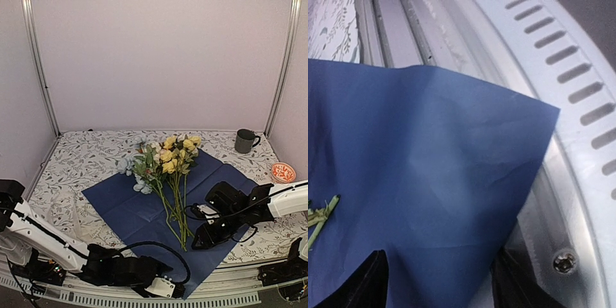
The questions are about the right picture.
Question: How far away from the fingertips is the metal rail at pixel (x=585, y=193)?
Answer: 7.1 centimetres.

